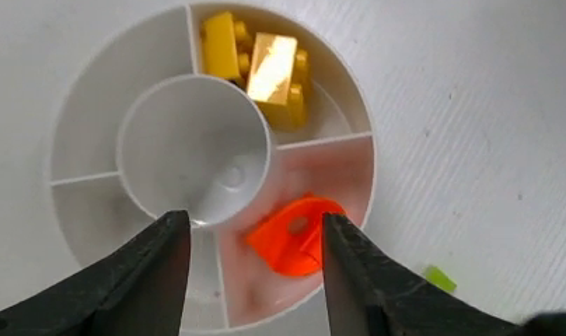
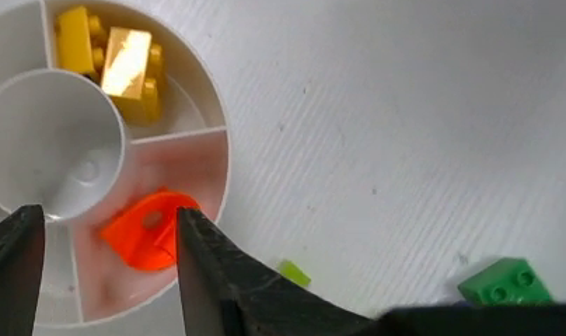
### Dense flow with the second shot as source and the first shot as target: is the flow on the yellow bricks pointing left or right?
right

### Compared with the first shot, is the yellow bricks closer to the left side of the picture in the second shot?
yes

